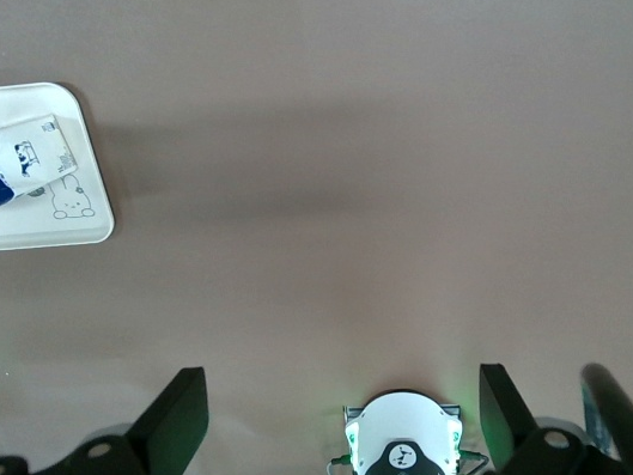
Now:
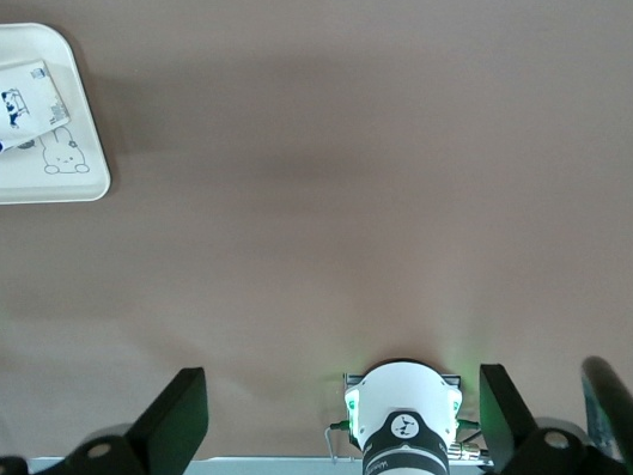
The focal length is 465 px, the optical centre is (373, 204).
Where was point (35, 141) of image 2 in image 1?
[44, 189]
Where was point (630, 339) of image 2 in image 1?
[626, 362]
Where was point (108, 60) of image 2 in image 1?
[112, 112]
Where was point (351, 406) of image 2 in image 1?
[351, 439]
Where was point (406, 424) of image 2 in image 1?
[403, 454]
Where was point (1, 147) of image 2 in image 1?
[13, 194]
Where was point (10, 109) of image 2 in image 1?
[22, 159]
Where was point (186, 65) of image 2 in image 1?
[182, 113]
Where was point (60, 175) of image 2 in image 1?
[67, 219]
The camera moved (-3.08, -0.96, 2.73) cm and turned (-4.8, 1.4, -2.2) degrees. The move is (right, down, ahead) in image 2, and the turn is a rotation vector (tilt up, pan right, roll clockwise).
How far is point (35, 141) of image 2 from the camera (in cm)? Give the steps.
Same point in image 1: (44, 189)
Lens distortion: small
With the camera's turn undone = (44, 189) rotated by (4.8, -1.4, 2.2) degrees = (26, 136)
Shift in x = 26 - 35 = -9 px, too small to triangulate
Depth by eye ≈ 58.1 cm
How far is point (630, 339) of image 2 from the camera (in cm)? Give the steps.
Same point in image 1: (626, 362)
Lens distortion: small
With the camera's turn undone = (626, 362) rotated by (4.8, -1.4, 2.2) degrees = (600, 327)
Shift in x = 600 - 630 = -30 px
Pixels from centre = 600 - 373 = 227 px
Depth = (focal length · move right - pixels from centre · move ahead) / shift = (465 · (-3.08) - 227 · 2.73) / (-30) = (-1432.2 - 619.71) / (-30) = -2051.91 / (-30) = 68.4 cm
